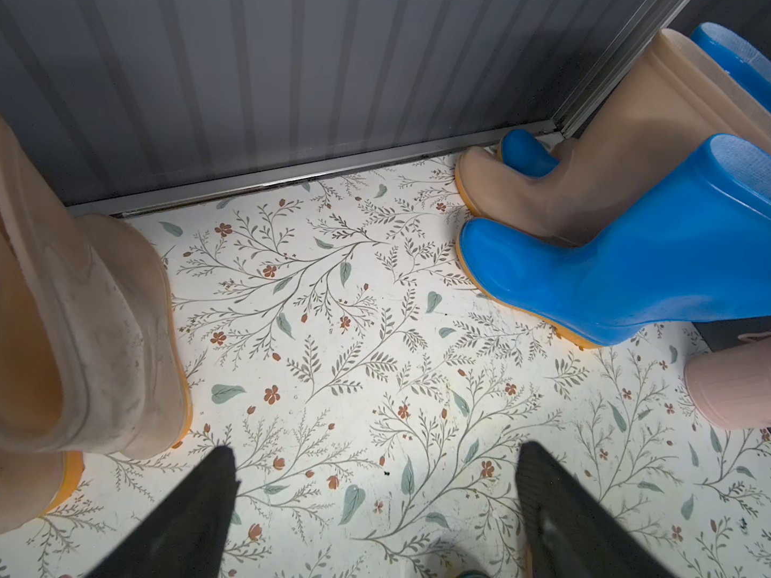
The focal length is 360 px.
**Question:** Starting from the current fingertip position, how should the arm move in the gripper frame to reach the corner boot @ (675, 102)?
(A) left 26.8 centimetres, down 5.8 centimetres, forward 27.9 centimetres
(B) right 26.8 centimetres, down 5.8 centimetres, forward 27.9 centimetres
(C) right 26.8 centimetres, up 5.8 centimetres, forward 27.9 centimetres
(D) left 26.8 centimetres, up 5.8 centimetres, forward 27.9 centimetres
**Answer:** (C) right 26.8 centimetres, up 5.8 centimetres, forward 27.9 centimetres

**Question:** Which way to the bright blue rubber rain boot @ (732, 242) from the tool tip, left or right?
(A) right
(B) left
**Answer:** (A) right

**Question:** How far forward until the jaws are level with the bright blue rubber rain boot @ (732, 242)?
(A) 43.0 centimetres
(B) 28.4 centimetres
(C) 65.2 centimetres
(D) 18.7 centimetres
**Answer:** (D) 18.7 centimetres

